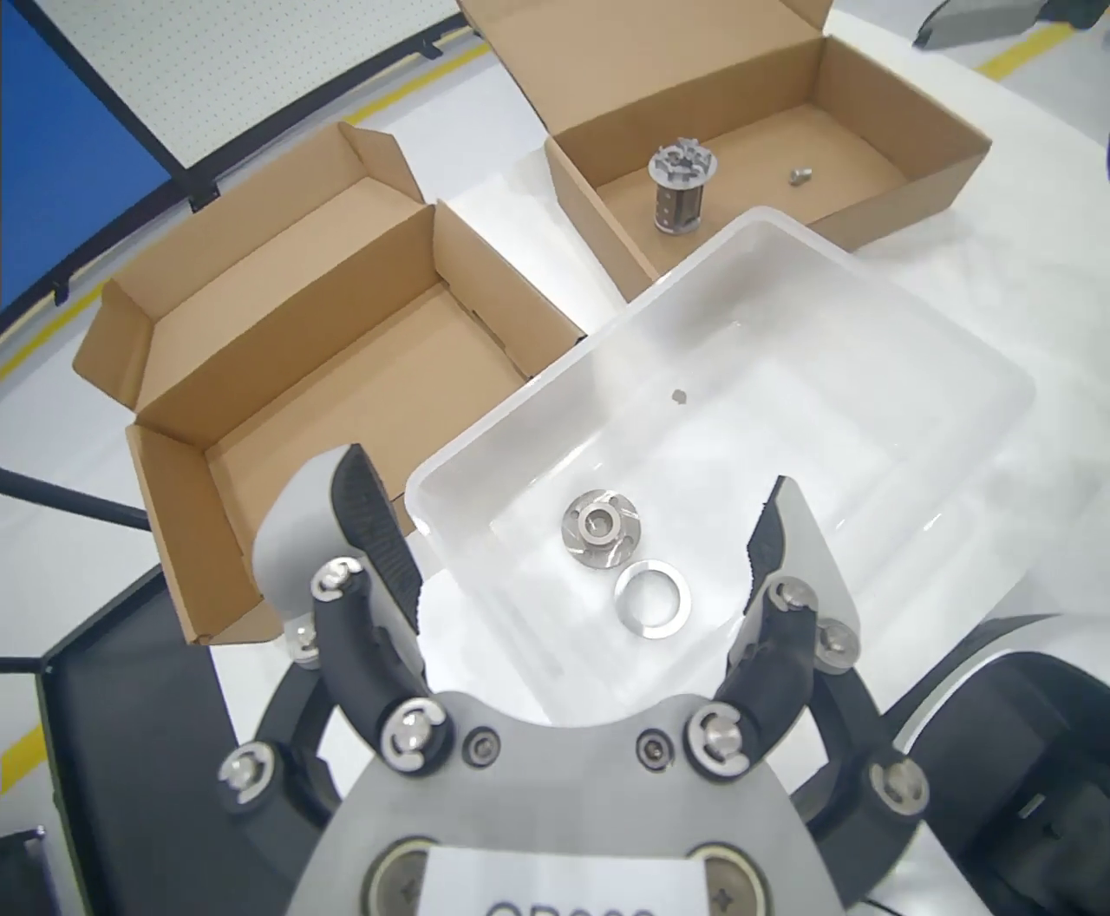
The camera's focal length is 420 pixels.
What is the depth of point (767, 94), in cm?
39.7
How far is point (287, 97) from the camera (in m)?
1.402
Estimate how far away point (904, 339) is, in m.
0.243
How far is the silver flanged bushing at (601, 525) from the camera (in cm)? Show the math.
Real size ≈ 5.6 cm
Edges: (601, 489), (601, 568)
Size in pixels = 568 - 489 = 79 px
Depth = focal length × real size / size in pixels = 420 × 5.6 / 79 = 29.8 cm
